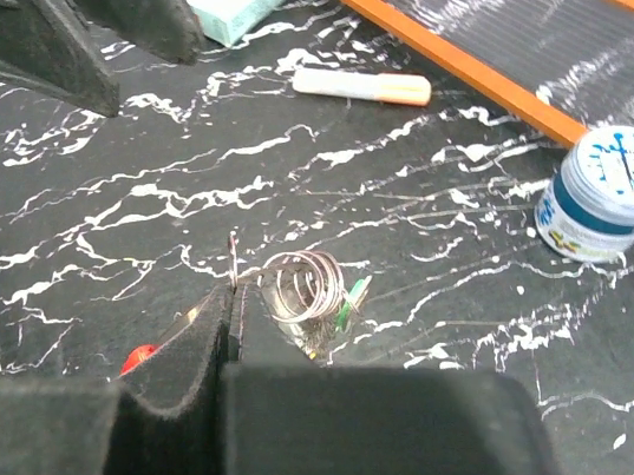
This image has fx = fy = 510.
<question>depth of pixel (129, 439)
I need it in inches. Use a full sentence.</question>
<answer>The distance between the camera and pixel (129, 439) comes out to 1.5 inches.</answer>
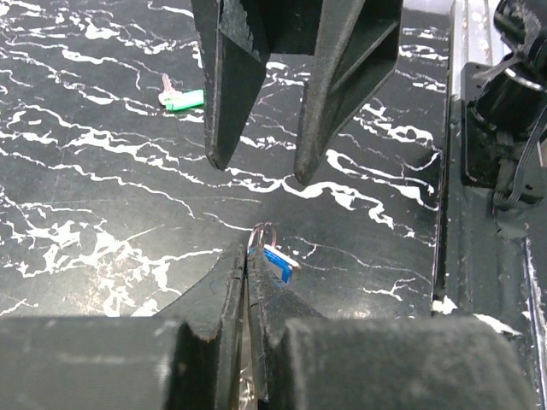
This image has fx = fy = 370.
<question>depth of pixel (403, 72)
I need it in inches. Use a full sentence.</question>
<answer>The distance between the camera and pixel (403, 72) comes out to 17.5 inches.</answer>
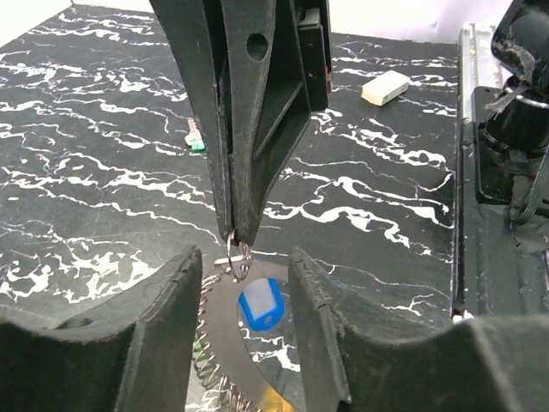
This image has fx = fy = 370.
<question>depth of pixel (235, 211)
I need it in inches. Use a full sentence.</question>
<answer>The distance between the camera and pixel (235, 211) comes out to 6.2 inches.</answer>
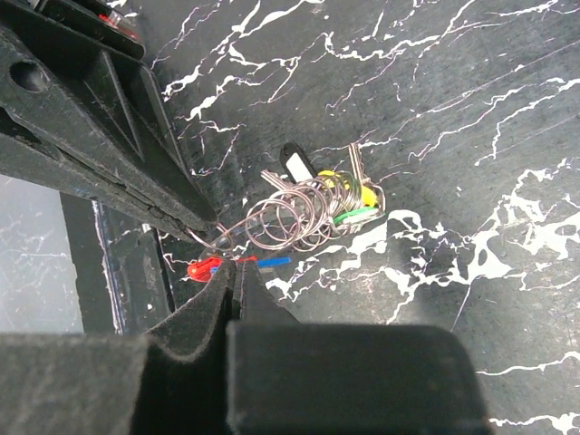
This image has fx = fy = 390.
<question>depth of pixel (448, 295)
I need it in inches. Use a full sentence.</question>
<answer>The distance between the camera and pixel (448, 295) comes out to 9.7 inches.</answer>
